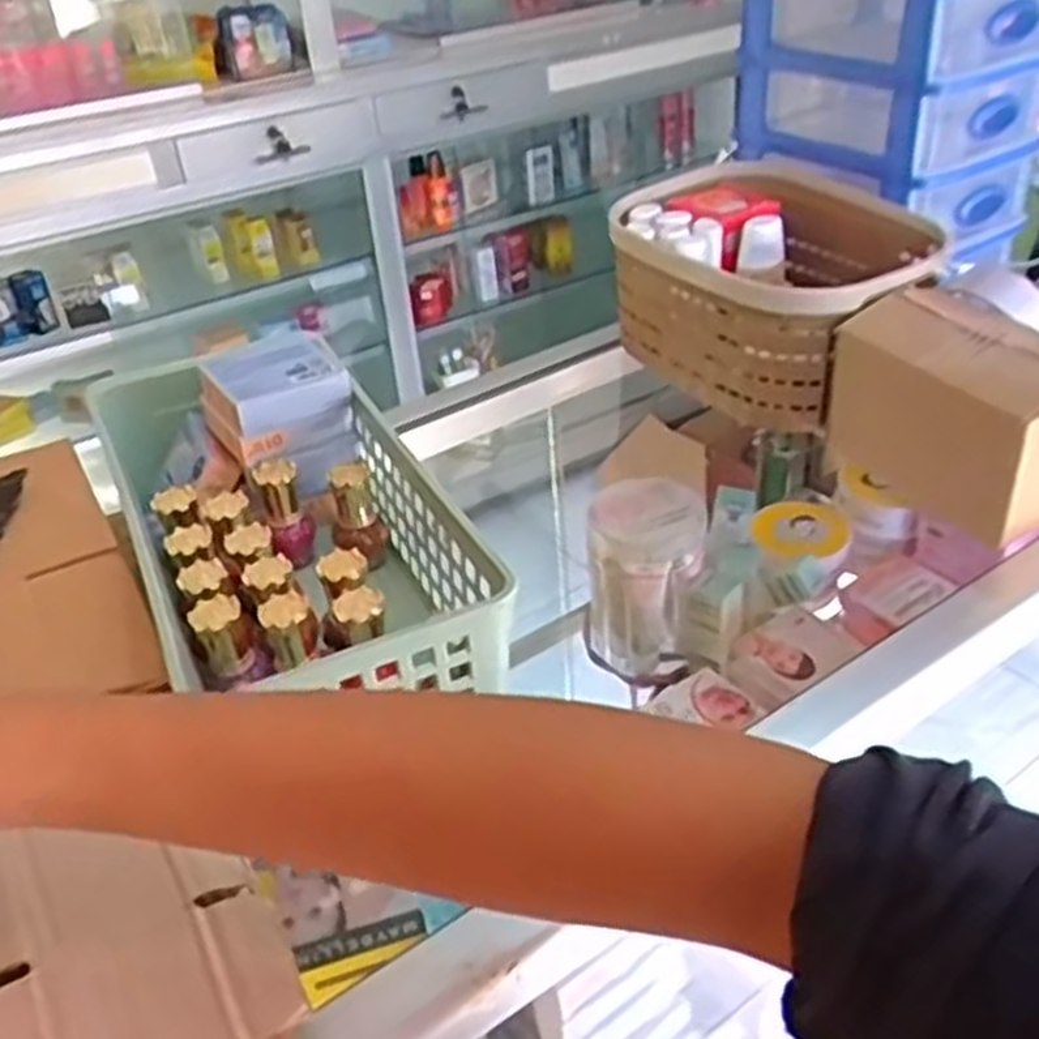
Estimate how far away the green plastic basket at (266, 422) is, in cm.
51.1
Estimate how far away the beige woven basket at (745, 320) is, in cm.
69.5
